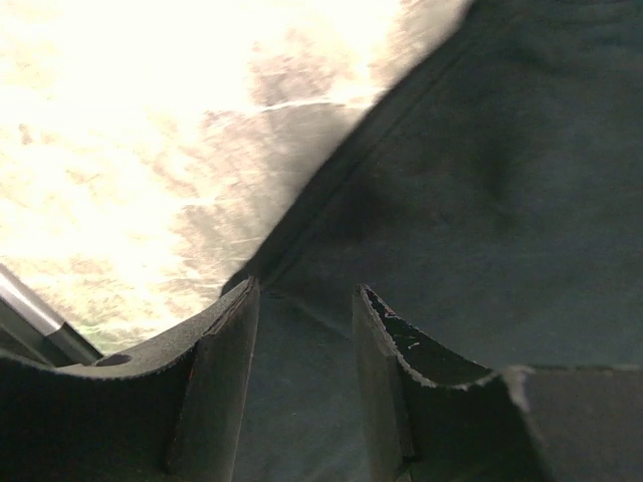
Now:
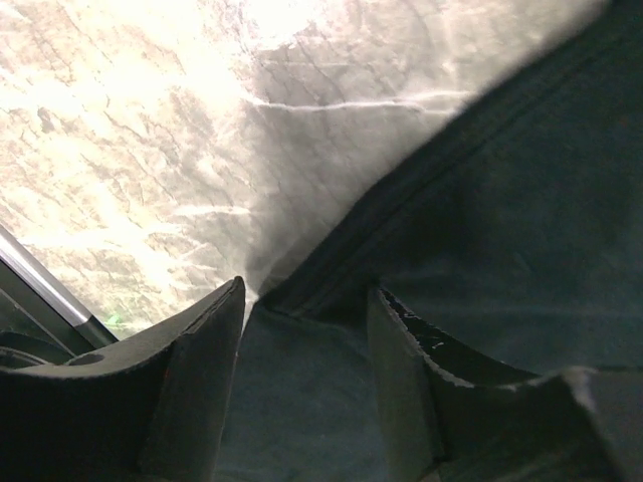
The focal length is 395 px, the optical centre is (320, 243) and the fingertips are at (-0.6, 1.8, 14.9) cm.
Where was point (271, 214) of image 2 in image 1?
[232, 201]
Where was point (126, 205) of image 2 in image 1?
[100, 206]
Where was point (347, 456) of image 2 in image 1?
[318, 432]
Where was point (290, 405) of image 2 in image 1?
[262, 385]
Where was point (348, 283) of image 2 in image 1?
[302, 259]
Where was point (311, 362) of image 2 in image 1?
[277, 337]
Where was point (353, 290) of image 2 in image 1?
[307, 266]
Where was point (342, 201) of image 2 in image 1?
[291, 185]
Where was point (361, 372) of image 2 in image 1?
[322, 341]
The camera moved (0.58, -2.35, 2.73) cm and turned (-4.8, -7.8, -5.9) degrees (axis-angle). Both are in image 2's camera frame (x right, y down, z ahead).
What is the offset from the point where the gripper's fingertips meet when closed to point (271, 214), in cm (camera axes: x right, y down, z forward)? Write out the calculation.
Same point in image 1: (232, 201)
Lens distortion: small
Without the rotation = (232, 201) rotated by (4.8, 7.8, 5.9) degrees = (293, 162)
Parallax in y = 162 - 214 = -52 px
Pixels from centre = 162 - 243 = -81 px
Depth = (focal length × move down - pixels from centre × move ahead) / parallax = (395 × (-2.35) - (-81) × 2.73) / (-52) = (-928.25 - (-221.13)) / (-52) = -707.12 / (-52) = 13.6 cm
Right of the camera = (x - centre x) × depth / focal length = (271 - 320) × 13.6 / 395 = -1.7 cm
Down from the camera = (y - centre y) × depth / focal length = (214 - 243) × 13.6 / 395 = -1.0 cm
Offset = (right, down, depth) - fingertips = (-1.7, -1.0, 13.6) - (-0.6, 1.8, 14.9) = (-1.1, -2.8, -1.3) cm
Between the fingers? no
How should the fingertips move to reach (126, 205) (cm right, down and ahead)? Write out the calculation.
Same point in image 1: (100, 206)
Lens distortion: small
Without the rotation = (100, 206) rotated by (4.8, 7.8, 5.9) degrees = (170, 157)
Parallax in y = 157 - 205 = -48 px
Pixels from centre = 157 - 243 = -86 px
Depth = (focal length × move down - pixels from centre × move ahead) / parallax = (395 × (-2.35) - (-86) × 2.73) / (-48) = (-928.25 - (-234.78)) / (-48) = -693.47 / (-48) = 14.4 cm
Right of the camera = (x - centre x) × depth / focal length = (126 - 320) × 14.4 / 395 = -7.1 cm
Down from the camera = (y - centre y) × depth / focal length = (205 - 243) × 14.4 / 395 = -1.4 cm
Offset = (right, down, depth) - fingertips = (-7.1, -1.4, 14.4) - (-0.6, 1.8, 14.9) = (-6.5, -3.2, -0.5) cm
Between the fingers? no
